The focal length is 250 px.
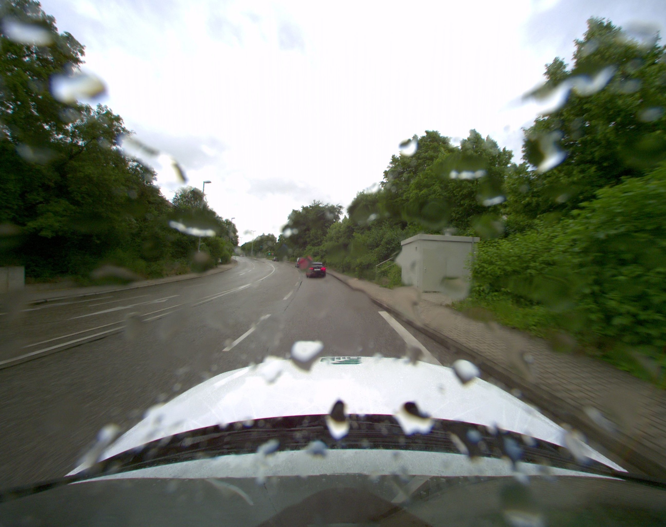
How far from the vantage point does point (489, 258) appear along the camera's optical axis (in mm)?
6876

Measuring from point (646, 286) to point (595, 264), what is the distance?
627 mm

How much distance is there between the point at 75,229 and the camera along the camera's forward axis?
12.2 m

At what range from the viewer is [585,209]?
3.90 m

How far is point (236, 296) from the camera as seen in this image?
457 inches

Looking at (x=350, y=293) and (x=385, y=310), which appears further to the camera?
(x=350, y=293)

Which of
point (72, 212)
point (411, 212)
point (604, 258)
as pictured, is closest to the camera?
point (604, 258)

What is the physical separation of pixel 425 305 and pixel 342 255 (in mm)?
24887

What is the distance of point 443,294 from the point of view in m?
10.4

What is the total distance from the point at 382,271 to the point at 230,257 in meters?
44.8

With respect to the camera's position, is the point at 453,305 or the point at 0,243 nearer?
the point at 453,305

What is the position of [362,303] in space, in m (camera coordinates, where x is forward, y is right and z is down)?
(9.19, 0.92, 1.50)

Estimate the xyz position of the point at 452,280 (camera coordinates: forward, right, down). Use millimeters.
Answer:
(12012, 5517, 860)

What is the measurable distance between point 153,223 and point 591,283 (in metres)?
24.9

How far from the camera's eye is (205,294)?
12.5 m

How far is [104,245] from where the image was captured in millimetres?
18255

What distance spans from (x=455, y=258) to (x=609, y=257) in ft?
28.4

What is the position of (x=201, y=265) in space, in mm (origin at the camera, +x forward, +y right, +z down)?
(29677, -16175, 407)

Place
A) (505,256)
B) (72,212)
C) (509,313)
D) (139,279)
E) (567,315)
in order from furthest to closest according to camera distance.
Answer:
(139,279) > (72,212) > (505,256) > (509,313) > (567,315)

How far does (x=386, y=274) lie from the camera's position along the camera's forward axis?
16.2 metres

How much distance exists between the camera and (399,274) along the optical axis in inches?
584

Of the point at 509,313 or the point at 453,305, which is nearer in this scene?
the point at 509,313

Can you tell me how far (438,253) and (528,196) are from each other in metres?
4.03
